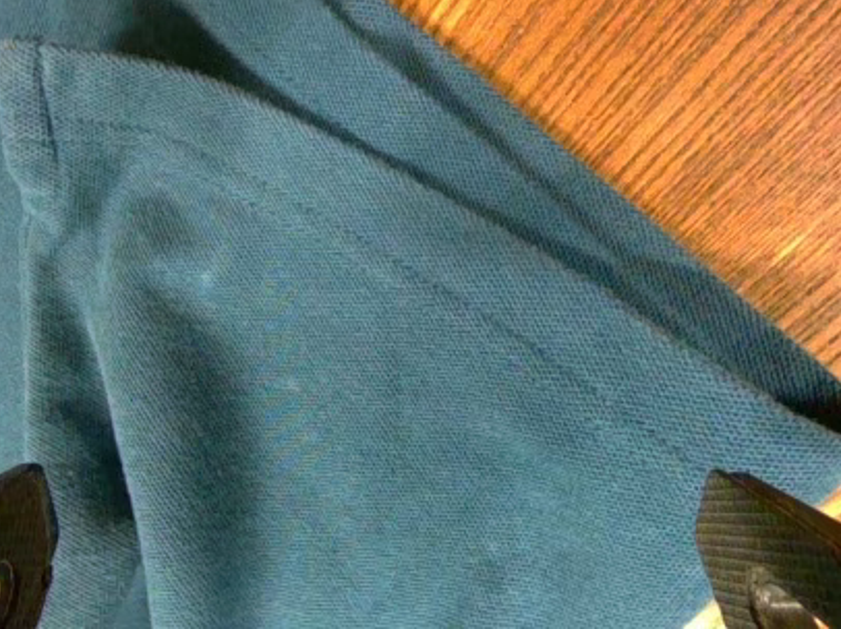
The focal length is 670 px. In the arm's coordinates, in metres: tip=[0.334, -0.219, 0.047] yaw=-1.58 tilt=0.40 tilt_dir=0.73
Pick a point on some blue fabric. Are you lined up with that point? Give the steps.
Blue fabric: pixel (382, 381)
Going straight down, the gripper lands at: (460, 383)
Offset right in the picture ≈ -0.018 m
Offset up in the picture ≈ -0.001 m
Picture right, in the arm's axes = (cos(yaw), sin(yaw)) = (cos(-1.58), sin(-1.58)) = (-0.009, -1.000)
Picture up, in the arm's axes = (-sin(yaw), cos(yaw)) = (1.000, -0.009)
Move = offset right × picture right + offset up × picture up = -0.018 × (-0.009, -1.000) + (-0.001) × (1.000, -0.009) = (-0.001, 0.018) m
New position = tip + move = (0.334, -0.219) + (-0.001, 0.018) = (0.333, -0.201) m
Length of the move = √((-0.001)² + 0.018²) = 0.018 m
Lined up (within 0.02 m)? 0.018 < 0.02, so yes
